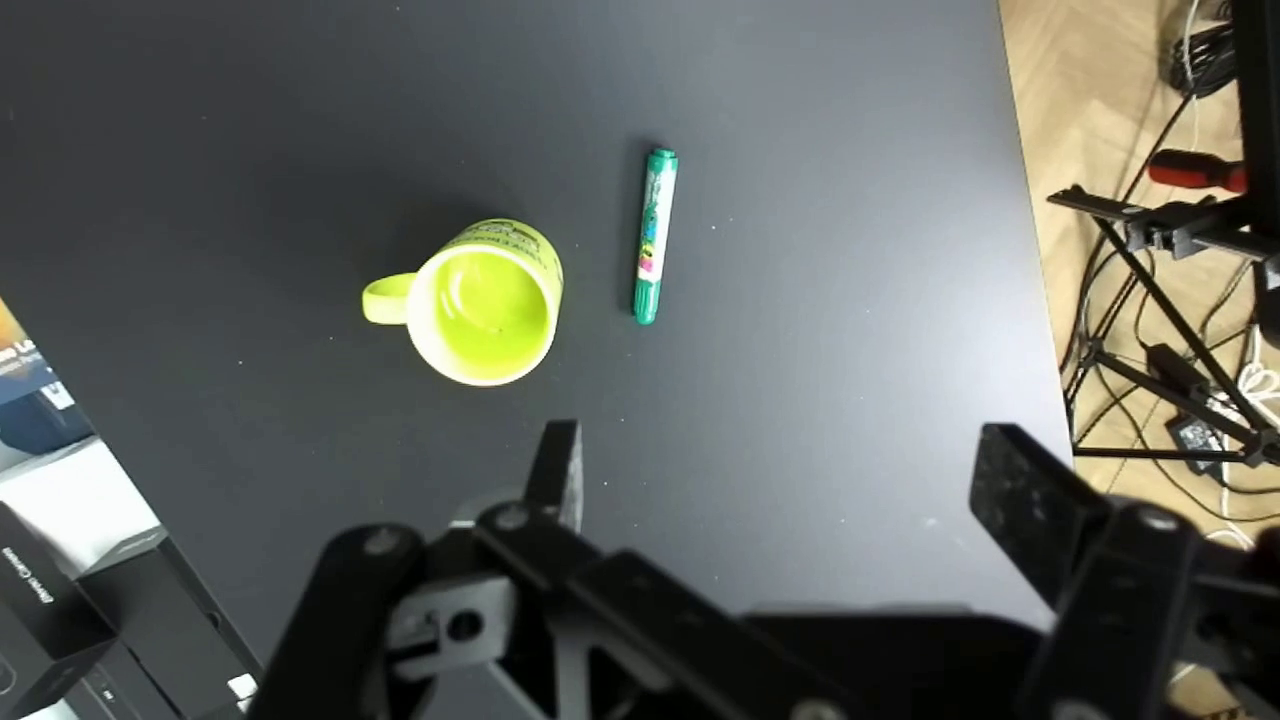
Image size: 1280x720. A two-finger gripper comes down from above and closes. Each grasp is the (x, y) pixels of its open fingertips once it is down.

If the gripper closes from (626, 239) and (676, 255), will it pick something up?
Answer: Yes

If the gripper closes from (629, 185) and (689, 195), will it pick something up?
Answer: Yes

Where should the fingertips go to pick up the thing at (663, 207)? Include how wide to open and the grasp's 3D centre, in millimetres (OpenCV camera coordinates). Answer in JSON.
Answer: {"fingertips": [[625, 237], [679, 241]], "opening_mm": 37, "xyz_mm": [6, -86, 506]}

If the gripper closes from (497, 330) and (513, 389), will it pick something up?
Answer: Yes

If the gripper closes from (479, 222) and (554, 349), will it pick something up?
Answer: Yes

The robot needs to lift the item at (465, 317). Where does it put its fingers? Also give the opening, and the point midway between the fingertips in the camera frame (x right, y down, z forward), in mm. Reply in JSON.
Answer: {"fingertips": [[457, 225], [562, 332]], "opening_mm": 90, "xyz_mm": [-81, -51, 450]}

